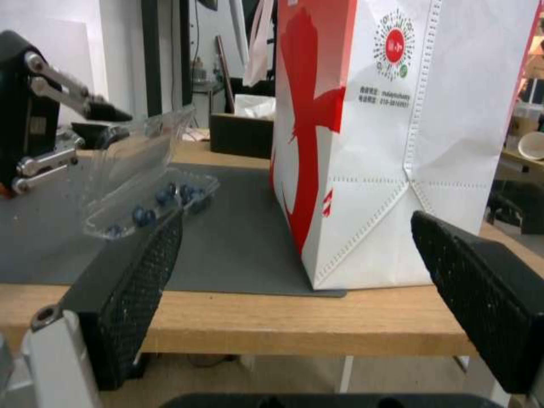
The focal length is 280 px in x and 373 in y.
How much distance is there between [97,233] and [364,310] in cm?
33.1

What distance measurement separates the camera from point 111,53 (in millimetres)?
829

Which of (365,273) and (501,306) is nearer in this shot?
(501,306)

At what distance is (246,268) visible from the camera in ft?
1.087

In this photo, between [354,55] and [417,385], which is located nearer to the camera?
[354,55]

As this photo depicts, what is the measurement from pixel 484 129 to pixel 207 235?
342 mm

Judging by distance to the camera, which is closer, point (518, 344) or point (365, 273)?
point (518, 344)

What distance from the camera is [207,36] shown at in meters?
2.734

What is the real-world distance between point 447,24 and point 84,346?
0.313 meters

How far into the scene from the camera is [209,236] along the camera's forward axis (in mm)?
383

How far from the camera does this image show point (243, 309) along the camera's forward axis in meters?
0.274

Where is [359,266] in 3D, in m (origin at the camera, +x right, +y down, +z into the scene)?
(0.095, 0.050, 0.304)

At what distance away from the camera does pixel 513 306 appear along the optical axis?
0.071 m

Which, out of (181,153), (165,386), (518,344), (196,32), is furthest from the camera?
(196,32)

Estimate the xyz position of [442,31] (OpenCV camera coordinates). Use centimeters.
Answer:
(15.5, -12.1, 25.0)

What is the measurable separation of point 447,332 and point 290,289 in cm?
16.1

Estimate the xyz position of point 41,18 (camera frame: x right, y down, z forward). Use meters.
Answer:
(-0.639, -0.388, 0.741)

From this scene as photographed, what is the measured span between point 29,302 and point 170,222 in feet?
0.822

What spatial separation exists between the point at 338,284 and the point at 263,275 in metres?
0.086

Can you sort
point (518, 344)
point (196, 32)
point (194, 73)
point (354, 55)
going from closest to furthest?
point (518, 344), point (354, 55), point (194, 73), point (196, 32)

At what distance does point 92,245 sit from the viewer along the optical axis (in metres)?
0.340

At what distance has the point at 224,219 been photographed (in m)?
0.430

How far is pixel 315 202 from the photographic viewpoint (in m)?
0.287
